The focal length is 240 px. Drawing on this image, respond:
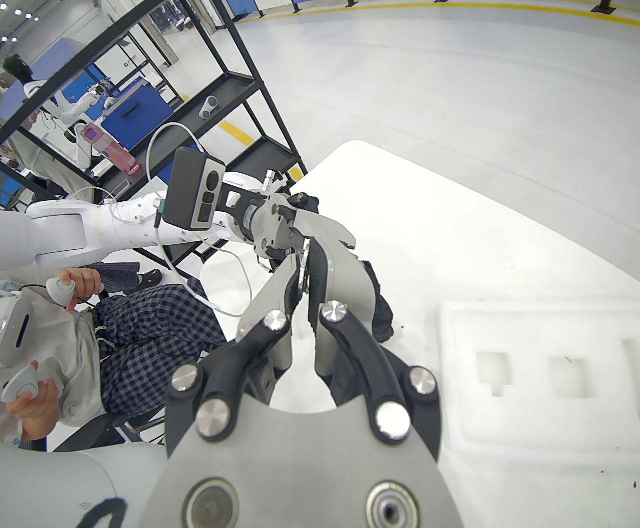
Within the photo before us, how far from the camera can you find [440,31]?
6.639 feet

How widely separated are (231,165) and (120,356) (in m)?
1.05

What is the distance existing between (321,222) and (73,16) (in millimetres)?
6270

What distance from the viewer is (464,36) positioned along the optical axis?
184.2 centimetres

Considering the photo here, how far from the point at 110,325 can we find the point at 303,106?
2307mm

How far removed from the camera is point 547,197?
989mm

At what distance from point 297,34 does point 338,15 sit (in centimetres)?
65.8

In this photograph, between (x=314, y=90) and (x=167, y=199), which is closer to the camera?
(x=167, y=199)

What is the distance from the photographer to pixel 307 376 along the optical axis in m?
0.43

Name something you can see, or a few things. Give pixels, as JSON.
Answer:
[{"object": "key", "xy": [301, 279]}]

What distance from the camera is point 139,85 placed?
148.6 centimetres

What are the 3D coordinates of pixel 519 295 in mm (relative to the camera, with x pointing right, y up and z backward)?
(333, -64, -358)

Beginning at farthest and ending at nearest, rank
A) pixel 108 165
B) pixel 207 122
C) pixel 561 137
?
pixel 108 165
pixel 561 137
pixel 207 122

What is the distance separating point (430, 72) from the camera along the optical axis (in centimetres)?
175.3

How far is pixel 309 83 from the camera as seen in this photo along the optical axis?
2.42m

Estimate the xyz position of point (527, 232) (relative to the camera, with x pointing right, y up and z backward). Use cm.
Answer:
(38.5, 4.1, -39.6)

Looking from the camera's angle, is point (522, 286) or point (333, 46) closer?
point (522, 286)

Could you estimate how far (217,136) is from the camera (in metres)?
2.61
